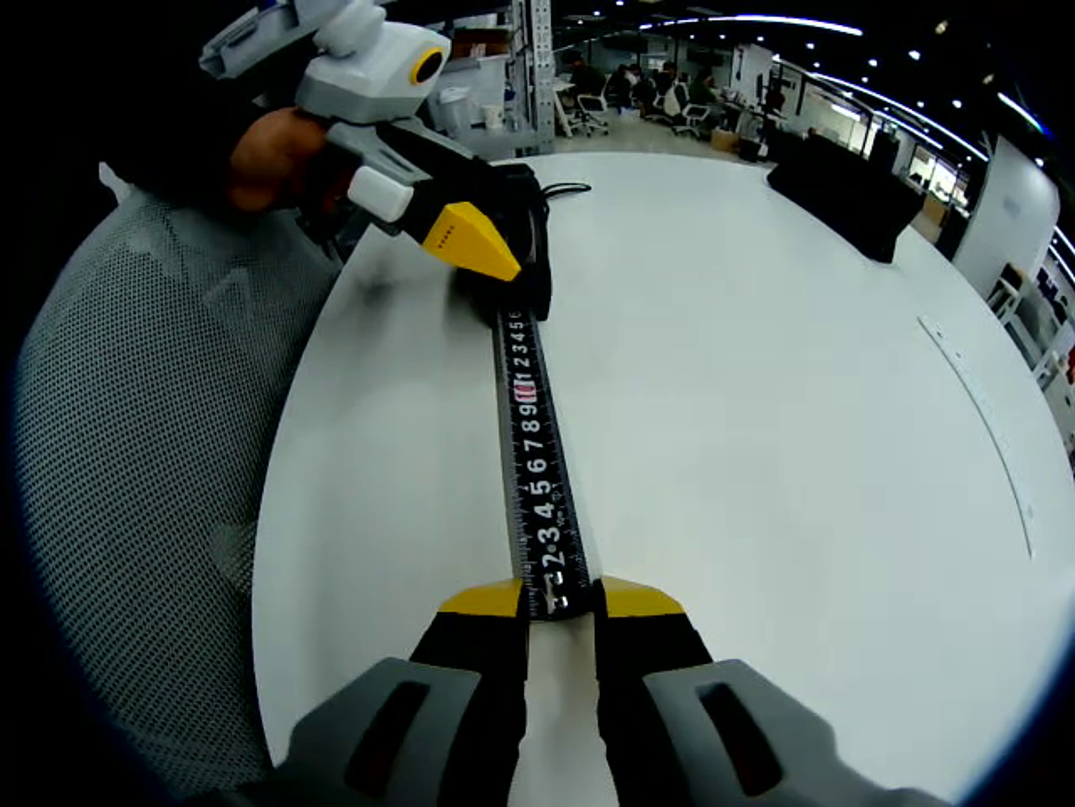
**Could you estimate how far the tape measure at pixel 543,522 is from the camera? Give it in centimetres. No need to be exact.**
Its depth is about 13 centimetres.

